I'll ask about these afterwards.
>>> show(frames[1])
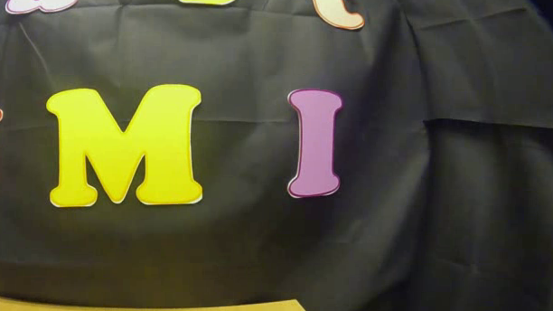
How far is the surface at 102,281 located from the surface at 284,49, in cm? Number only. 88.1
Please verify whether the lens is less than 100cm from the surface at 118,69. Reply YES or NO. YES
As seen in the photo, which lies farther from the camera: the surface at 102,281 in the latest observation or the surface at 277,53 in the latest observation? surface at 277,53 in the latest observation
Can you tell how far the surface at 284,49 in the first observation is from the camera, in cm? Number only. 79.8
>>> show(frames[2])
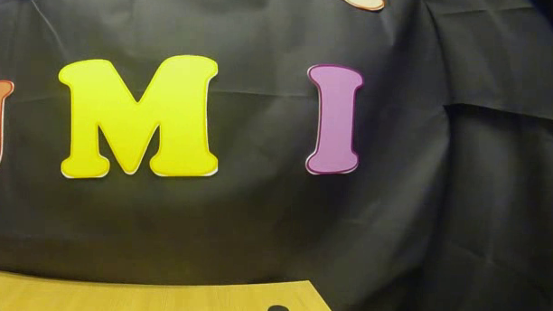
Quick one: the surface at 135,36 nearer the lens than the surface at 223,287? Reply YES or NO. YES
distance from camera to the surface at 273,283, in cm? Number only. 78.2
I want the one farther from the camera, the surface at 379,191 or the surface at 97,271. surface at 379,191
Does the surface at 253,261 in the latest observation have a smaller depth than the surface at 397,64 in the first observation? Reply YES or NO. YES
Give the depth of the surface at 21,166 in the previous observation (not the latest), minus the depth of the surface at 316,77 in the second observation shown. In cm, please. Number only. -24.1
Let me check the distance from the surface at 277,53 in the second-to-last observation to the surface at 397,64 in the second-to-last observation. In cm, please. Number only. 47.7
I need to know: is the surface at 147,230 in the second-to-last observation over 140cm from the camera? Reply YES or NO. NO
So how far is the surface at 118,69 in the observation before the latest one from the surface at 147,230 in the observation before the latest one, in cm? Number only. 46.0
